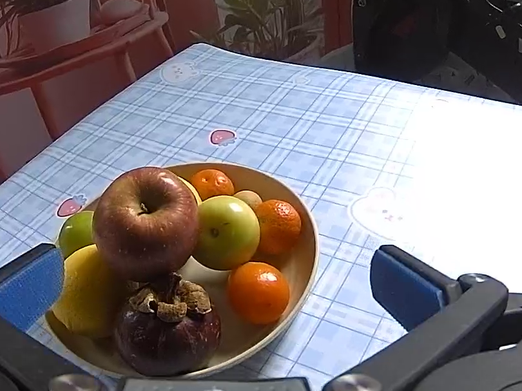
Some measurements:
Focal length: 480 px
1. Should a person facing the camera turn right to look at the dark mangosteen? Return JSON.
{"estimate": "yes"}
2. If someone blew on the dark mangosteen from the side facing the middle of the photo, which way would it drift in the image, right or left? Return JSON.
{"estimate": "left"}
